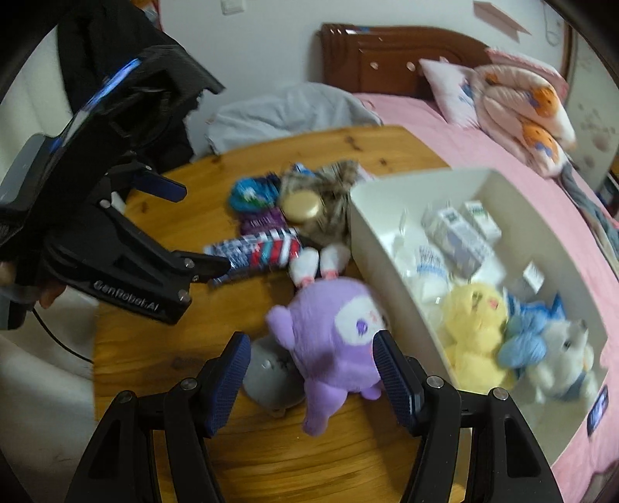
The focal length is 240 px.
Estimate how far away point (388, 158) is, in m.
0.39
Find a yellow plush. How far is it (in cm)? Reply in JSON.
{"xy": [474, 310], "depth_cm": 17.5}
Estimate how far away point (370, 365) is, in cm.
15.8
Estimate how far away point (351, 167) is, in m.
0.32
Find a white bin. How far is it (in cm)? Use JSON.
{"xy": [379, 203], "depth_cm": 25.4}
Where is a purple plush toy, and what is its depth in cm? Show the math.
Pixel: (327, 327)
Endpoints: (287, 350), (383, 317)
Size in the image = √((383 − 287)² + (350 − 317)²) = 102 px
Actual size ≈ 7.4 cm
Depth = focal length × actual size / size in the image = 240 × 7.4 / 102 = 17.4 cm
